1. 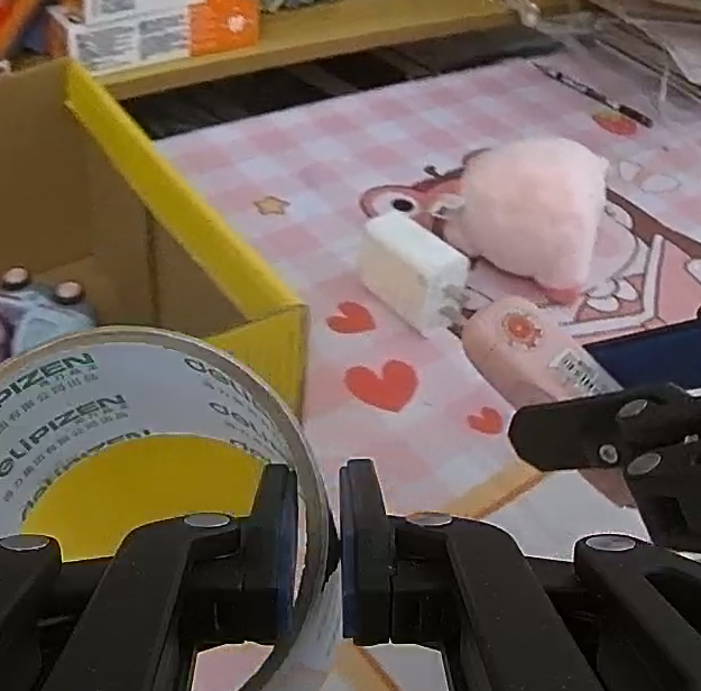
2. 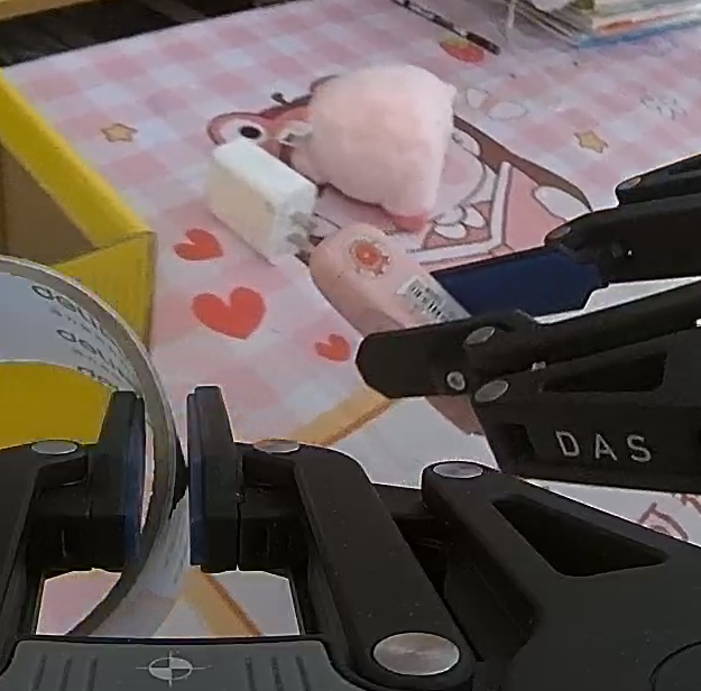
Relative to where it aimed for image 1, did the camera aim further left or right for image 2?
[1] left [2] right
2
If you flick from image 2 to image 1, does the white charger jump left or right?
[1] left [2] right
2
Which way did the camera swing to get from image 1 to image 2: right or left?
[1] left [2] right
2
